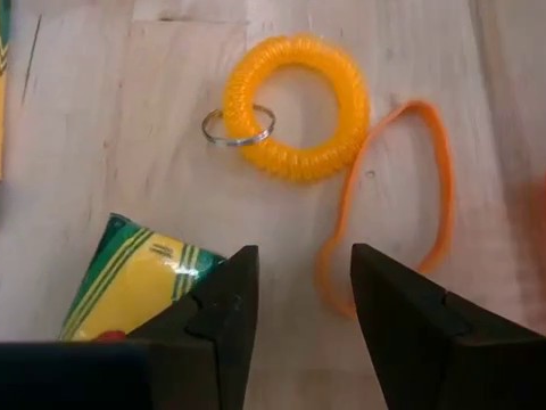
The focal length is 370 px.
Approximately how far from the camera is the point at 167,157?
0.126m

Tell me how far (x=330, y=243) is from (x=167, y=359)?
0.084m

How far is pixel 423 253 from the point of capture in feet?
0.391

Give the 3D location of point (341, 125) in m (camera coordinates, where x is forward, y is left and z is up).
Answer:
(0.125, -0.023, 0.027)

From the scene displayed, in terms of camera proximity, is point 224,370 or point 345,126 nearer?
point 224,370

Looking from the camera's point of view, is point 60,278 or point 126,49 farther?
point 126,49

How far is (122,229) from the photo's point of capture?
10.3 centimetres

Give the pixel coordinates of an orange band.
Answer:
(416,194)

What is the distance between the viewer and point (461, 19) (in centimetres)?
14.2

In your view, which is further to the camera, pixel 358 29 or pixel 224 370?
pixel 358 29

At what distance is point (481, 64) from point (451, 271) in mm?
79

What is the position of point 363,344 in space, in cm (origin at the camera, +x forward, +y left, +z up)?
(11.2, -2.7, -4.2)

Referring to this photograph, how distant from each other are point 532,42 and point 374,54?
0.063m

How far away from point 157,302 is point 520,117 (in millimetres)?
137

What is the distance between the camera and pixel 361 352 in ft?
0.365

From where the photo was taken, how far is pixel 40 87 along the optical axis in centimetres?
13.2

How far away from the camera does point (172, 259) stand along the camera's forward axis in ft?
0.325

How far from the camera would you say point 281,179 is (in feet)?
0.408
